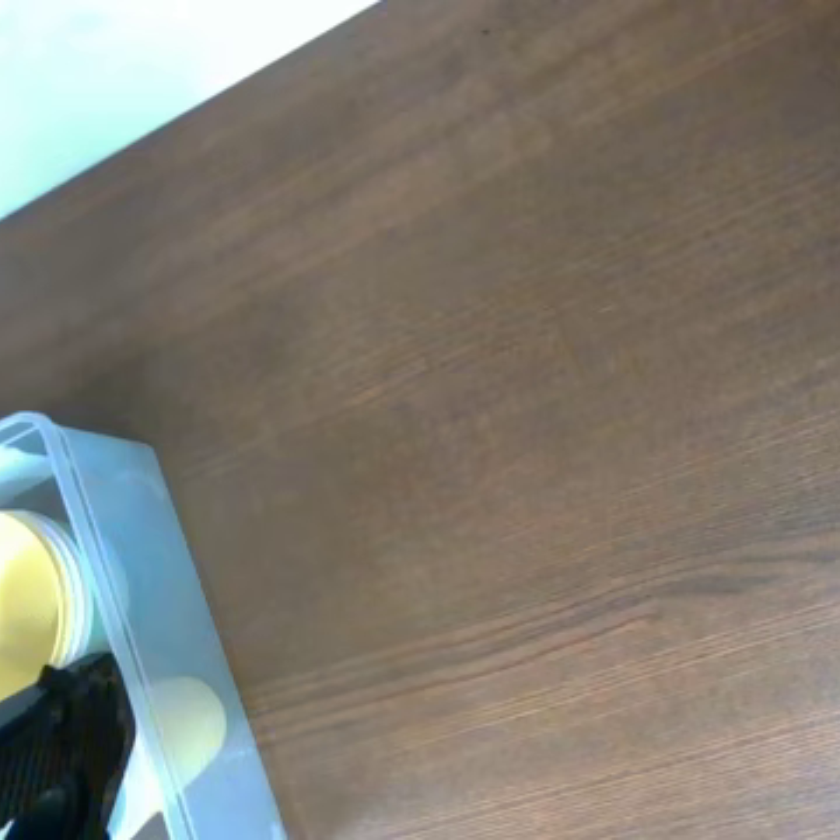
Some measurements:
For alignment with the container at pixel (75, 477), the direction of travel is left.
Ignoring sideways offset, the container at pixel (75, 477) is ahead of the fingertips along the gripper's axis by 288 millimetres.
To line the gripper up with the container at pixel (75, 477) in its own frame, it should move 230 millimetres to the left and 130 millimetres down.
